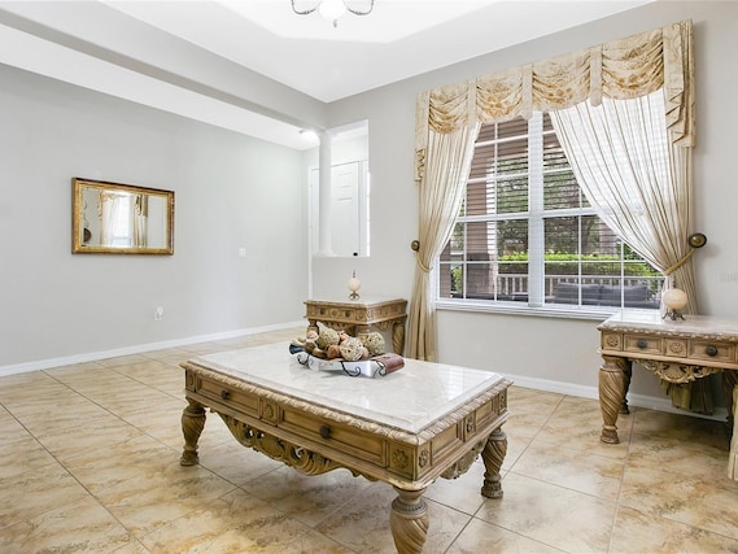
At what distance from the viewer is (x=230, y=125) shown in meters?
5.34

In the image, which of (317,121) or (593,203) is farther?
(317,121)

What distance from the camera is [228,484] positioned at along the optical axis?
75.4 inches

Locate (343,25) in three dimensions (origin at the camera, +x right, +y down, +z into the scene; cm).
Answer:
(-21, -196, 314)

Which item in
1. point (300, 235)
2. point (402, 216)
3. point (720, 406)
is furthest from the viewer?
point (300, 235)

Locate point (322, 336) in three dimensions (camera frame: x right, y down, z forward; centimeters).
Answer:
(-22, 28, 190)

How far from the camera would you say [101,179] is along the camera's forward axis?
14.1 feet

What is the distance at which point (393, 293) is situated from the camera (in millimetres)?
4168

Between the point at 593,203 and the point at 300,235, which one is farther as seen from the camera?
the point at 300,235

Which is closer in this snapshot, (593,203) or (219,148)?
(593,203)

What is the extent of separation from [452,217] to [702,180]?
1728mm

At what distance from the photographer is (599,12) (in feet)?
9.90

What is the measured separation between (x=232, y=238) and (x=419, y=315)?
316 cm

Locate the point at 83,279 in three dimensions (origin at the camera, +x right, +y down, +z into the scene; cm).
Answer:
(-304, 3, 418)

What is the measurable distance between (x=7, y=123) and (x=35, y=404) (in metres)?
2.63

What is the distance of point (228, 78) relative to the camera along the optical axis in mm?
3599

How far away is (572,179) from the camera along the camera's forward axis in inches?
131

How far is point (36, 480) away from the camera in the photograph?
1.92 meters

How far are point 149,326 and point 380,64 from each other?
388 cm

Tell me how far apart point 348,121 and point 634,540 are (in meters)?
4.17

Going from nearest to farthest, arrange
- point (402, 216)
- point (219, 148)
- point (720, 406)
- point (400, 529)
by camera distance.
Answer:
1. point (400, 529)
2. point (720, 406)
3. point (402, 216)
4. point (219, 148)

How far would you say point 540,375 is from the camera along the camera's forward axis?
340cm

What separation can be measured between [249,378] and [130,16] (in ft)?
9.38
